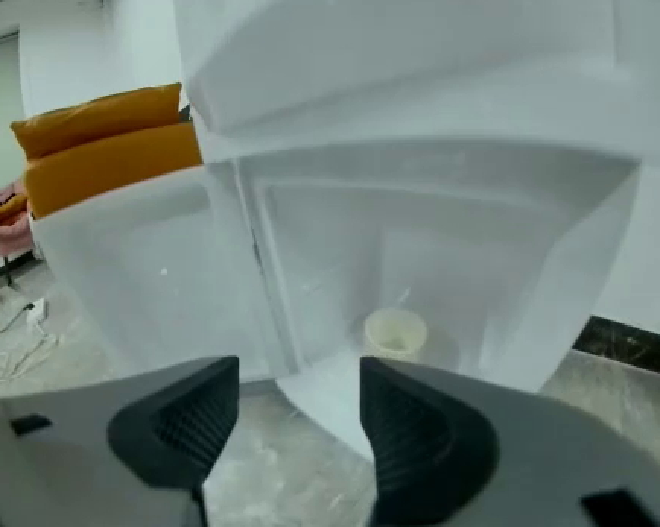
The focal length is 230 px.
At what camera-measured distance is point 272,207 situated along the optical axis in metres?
0.221

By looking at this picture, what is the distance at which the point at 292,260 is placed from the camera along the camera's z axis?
0.867ft

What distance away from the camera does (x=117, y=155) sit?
445 millimetres

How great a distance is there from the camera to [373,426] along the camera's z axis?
0.092 m

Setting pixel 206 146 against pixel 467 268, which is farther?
pixel 467 268

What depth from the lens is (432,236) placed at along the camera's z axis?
290 mm

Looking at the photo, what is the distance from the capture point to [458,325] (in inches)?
12.56

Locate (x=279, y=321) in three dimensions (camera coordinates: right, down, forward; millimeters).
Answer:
(-68, 79, 302)

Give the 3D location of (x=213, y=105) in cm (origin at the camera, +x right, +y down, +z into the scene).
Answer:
(-8.1, -11.3, 12.8)

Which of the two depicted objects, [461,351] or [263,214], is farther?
[461,351]

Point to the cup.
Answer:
[397,334]

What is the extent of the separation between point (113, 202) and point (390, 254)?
1.226ft

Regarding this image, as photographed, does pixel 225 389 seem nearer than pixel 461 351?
Yes

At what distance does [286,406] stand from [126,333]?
286mm

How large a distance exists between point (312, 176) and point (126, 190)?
0.730 feet

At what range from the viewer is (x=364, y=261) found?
35.2 centimetres

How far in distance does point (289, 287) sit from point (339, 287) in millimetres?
93

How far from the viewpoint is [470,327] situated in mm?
307
